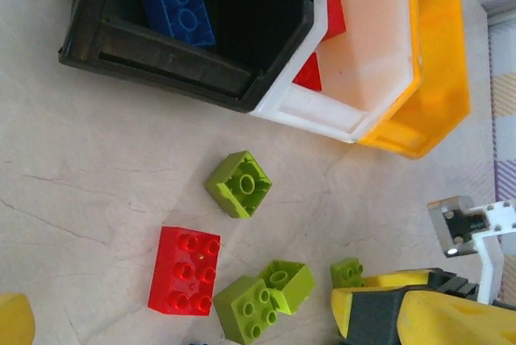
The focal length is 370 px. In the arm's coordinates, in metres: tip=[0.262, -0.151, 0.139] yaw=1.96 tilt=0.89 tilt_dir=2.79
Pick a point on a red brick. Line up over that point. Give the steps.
Red brick: at (185, 270)
Spot straight below the gripper: (60, 273)
Gap right in the picture: about 0.061 m
Gap up in the picture: about -0.001 m
Picture right, in the arm's axes = (cos(yaw), sin(yaw)) = (cos(1.96), sin(1.96)) = (-0.379, 0.925)
Picture up, in the arm's axes = (-sin(yaw), cos(yaw)) = (-0.925, -0.379)
Move = gap right * picture right + gap up * picture up = 0.061 * (-0.379, 0.925) + (-0.001) * (-0.925, -0.379) = (-0.022, 0.057) m
Goal = tip + move = (0.262, -0.151) + (-0.022, 0.057) = (0.240, -0.094) m
Distance to move = sqrt((-0.022)^2 + 0.057^2) = 0.061 m
Already lined up (within 0.02 m)? 0.061 >= 0.02, so no
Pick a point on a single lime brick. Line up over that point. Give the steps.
Single lime brick: at (239, 183)
Spot straight below the gripper: (60, 273)
Gap right in the picture: about 0.100 m
Gap up in the picture: about 0.051 m
Picture right, in the arm's axes = (cos(yaw), sin(yaw)) = (cos(1.96), sin(1.96)) = (-0.379, 0.925)
Picture up, in the arm's axes = (-sin(yaw), cos(yaw)) = (-0.925, -0.379)
Move = gap right * picture right + gap up * picture up = 0.100 * (-0.379, 0.925) + 0.051 * (-0.925, -0.379) = (-0.085, 0.073) m
Goal = tip + move = (0.262, -0.151) + (-0.085, 0.073) = (0.177, -0.078) m
Distance to move = sqrt((-0.085)^2 + 0.073^2) = 0.112 m
Already lined up (within 0.02 m)? 0.112 >= 0.02, so no
